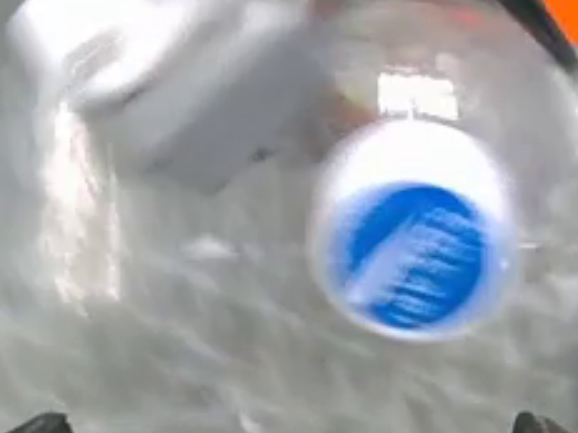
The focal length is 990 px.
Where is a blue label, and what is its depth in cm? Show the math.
Position in the image: (414, 254)
Edges: (339, 243), (486, 272)
Size in the image = √((486 - 339)² + (272 - 243)²) = 150 px
Physical size ≈ 3.2 cm
Distance from the camera = focal length × physical size / size in the image = 990 × 3.2 / 150 = 21.1 cm
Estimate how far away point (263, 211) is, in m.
0.48
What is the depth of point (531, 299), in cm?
47.7
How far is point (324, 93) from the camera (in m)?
0.18
